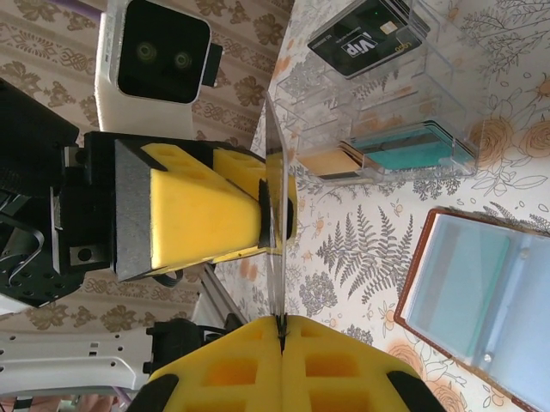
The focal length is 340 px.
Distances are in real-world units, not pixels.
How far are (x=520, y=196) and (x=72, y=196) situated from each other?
0.270 meters

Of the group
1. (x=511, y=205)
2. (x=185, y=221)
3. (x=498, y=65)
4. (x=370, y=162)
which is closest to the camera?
(x=185, y=221)

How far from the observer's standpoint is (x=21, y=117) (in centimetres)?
18.3

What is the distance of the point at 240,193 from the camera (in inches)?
4.59

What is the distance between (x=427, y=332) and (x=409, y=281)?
1.77 inches

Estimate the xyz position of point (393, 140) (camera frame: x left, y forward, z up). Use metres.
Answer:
(-0.097, 0.281, 0.055)

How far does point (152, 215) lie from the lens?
4.50 inches

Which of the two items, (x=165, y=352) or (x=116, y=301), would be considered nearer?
(x=165, y=352)

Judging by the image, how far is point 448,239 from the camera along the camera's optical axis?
25.8 cm

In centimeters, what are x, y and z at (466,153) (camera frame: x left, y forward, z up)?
(-14.3, 25.2, 4.0)

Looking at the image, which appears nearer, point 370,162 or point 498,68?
point 498,68

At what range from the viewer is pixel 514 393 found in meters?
0.199

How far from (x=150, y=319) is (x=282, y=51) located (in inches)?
25.59

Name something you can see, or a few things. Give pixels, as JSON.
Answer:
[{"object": "clear plastic organiser", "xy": [388, 103]}]

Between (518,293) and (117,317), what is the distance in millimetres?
739

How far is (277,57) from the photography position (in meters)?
0.762

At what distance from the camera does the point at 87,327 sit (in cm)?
69.7

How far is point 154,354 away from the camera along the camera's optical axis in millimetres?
420
